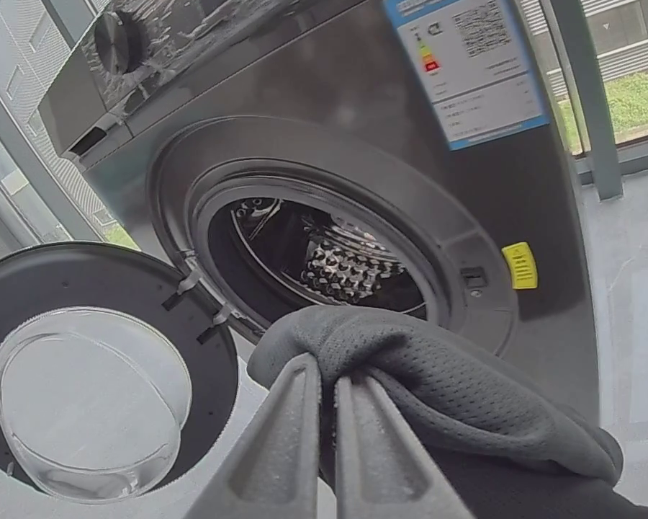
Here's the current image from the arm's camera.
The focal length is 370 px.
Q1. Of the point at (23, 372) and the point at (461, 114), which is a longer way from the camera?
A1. The point at (23, 372) is further away.

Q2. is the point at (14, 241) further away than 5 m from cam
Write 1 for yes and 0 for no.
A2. 0

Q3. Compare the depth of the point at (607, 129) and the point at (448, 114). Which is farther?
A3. I'd go with the point at (607, 129).

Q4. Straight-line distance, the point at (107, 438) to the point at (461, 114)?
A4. Close to 0.619 m.

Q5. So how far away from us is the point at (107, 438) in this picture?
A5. Estimated at 0.507 m.

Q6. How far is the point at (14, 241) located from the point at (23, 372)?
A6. ~3.624 m

